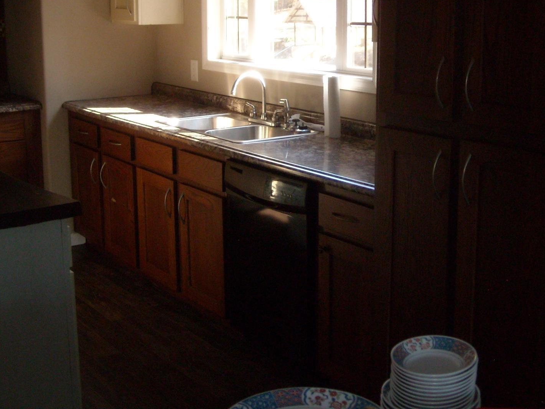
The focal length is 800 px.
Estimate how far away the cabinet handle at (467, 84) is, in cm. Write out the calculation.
Opposite edges: (472, 58), (471, 111)
Physical size ≈ 14.8 cm
Apparent size = √((472 - 471)² + (111 - 58)²) = 53 px
Depth = focal length × physical size / apparent size = 800 × 14.8 / 53 = 223.4 cm
